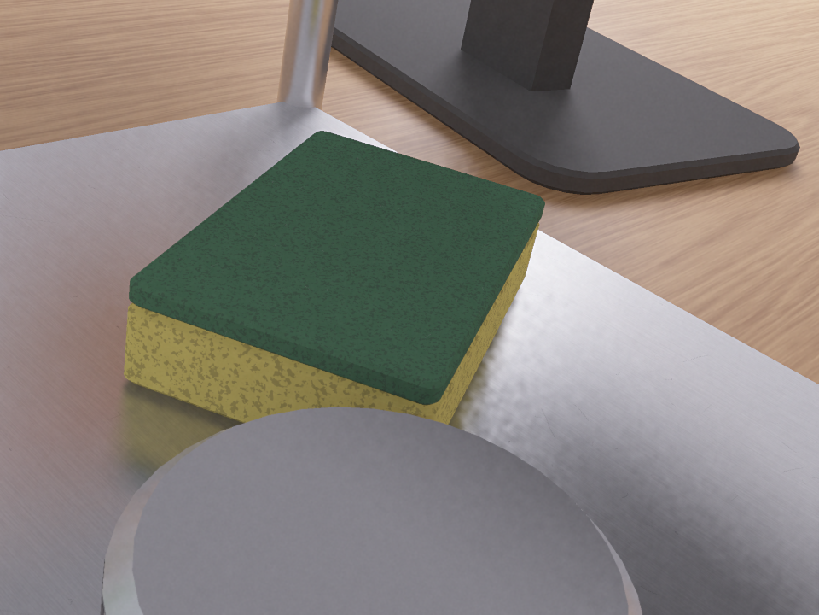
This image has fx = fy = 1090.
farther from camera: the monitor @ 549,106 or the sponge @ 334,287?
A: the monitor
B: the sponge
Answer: A
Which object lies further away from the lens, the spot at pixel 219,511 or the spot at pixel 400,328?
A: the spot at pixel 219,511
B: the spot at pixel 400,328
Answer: B
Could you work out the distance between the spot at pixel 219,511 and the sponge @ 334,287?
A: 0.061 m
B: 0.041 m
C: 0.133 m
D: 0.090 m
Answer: D
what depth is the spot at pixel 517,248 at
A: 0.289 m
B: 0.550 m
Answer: A
